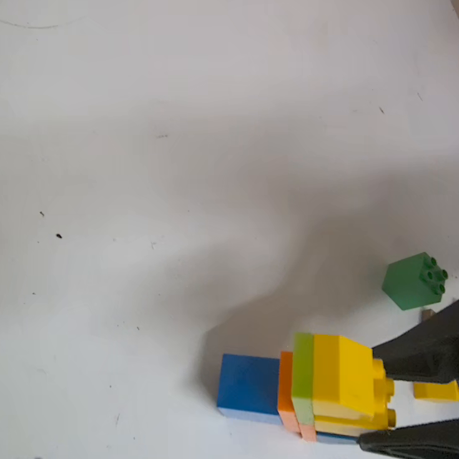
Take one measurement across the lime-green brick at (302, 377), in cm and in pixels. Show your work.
True span ~ 4.9 cm
Opposite edges: (302, 333), (303, 423)
Apparent span = sqrt((303 - 302)**2 + (423 - 333)**2) = 90 px
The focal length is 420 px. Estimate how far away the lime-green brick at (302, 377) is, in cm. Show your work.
Depth = focal length * true span / apparent span = 420 * 4.9 / 90 = 22.9 cm
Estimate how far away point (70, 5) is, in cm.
32.0
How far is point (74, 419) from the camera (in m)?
0.235
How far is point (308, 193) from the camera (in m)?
0.385
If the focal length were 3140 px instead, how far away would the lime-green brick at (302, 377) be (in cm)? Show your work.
Depth = focal length * true span / apparent span = 3140 * 4.9 / 90 = 171.0 cm
